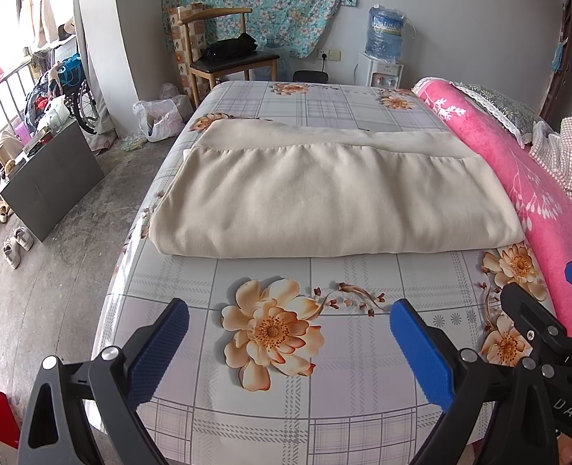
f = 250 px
Question: How far back from the lens is the large beige cloth near [327, 195]?
Answer: 268 mm

Question: Tell me the distance between the camera and the wooden chair near [229, 57].
Answer: 1030 mm

Question: please estimate depth for point [375, 174]
Answer: 274 mm

Question: If I'm looking through this camera, how far away is the bed near [327, 428]?
Answer: 161 mm

